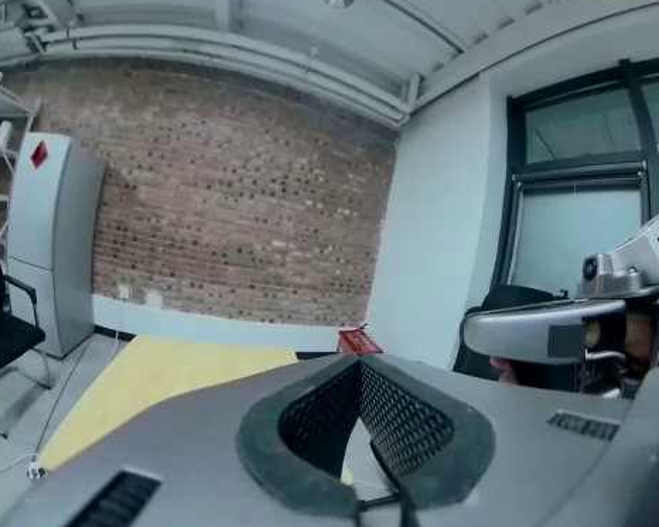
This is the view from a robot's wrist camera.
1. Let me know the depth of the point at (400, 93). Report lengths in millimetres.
1701 mm
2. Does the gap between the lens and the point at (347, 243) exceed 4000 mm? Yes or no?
No
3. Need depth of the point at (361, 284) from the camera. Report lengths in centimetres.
218.3 cm
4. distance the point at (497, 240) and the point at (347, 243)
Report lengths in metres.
1.303 m
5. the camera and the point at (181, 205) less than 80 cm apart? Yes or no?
No
